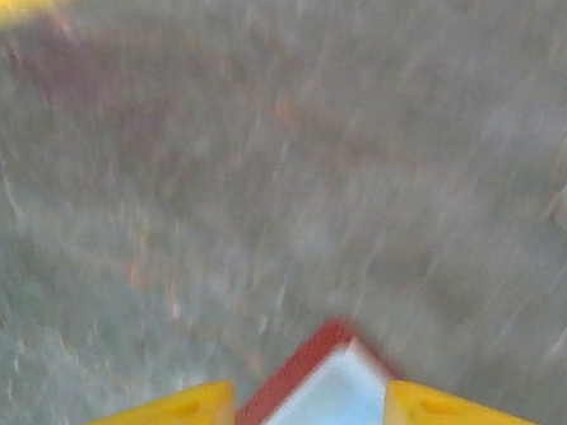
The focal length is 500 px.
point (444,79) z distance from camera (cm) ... 21.4
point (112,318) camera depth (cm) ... 22.3
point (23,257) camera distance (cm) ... 25.0
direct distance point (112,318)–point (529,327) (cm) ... 17.1
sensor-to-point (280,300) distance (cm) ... 20.3
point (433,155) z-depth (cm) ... 20.4
